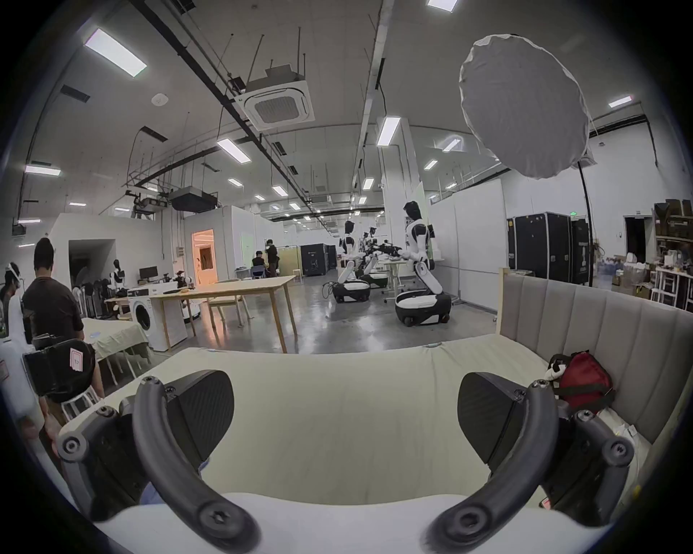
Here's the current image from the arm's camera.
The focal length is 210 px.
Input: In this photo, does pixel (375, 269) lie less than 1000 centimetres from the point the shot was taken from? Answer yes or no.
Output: yes
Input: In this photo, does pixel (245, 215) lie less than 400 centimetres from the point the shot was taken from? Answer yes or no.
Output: no
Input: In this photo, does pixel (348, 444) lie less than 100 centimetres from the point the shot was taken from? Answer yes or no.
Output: yes
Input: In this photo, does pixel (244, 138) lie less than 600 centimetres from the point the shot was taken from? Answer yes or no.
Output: yes
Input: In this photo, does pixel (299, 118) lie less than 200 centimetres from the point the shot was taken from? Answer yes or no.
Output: no
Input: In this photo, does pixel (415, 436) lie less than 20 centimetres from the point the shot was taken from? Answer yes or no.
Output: no
